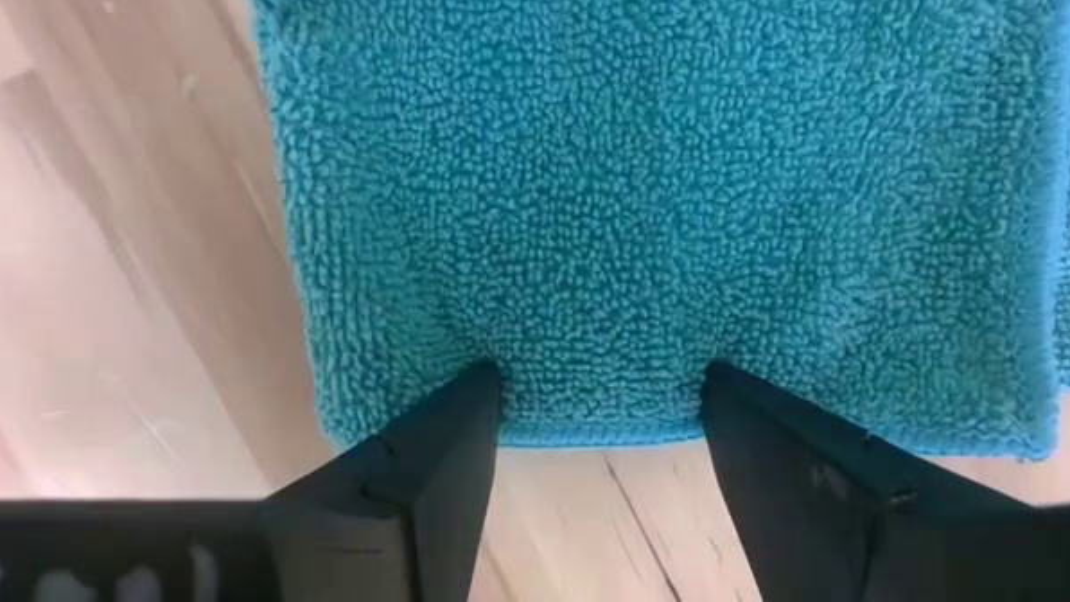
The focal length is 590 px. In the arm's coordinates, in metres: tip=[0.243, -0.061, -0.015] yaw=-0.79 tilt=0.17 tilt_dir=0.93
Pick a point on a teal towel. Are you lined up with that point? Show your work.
Teal towel: at (654, 162)
Going straight down, the gripper lands at: (602, 382)
Gap right in the picture ≈ 0.008 m
Gap up in the picture ≈ 0.040 m
Picture right, in the arm's axes = (cos(yaw), sin(yaw)) = (cos(-0.79), sin(-0.79)) = (0.704, -0.710)
Picture up, in the arm's axes = (-sin(yaw), cos(yaw)) = (0.710, 0.704)
Move = gap right · picture right + gap up · picture up = 0.008 · (0.704, -0.710) + 0.040 · (0.710, 0.704) = (0.034, 0.022) m
Target = tip + move = (0.243, -0.061) + (0.034, 0.022) = (0.277, -0.039) m
Distance to move = √(0.034² + 0.022²) = 0.040 m
Lined up (within 0.02 m)? 0.040 ≥ 0.02, so no
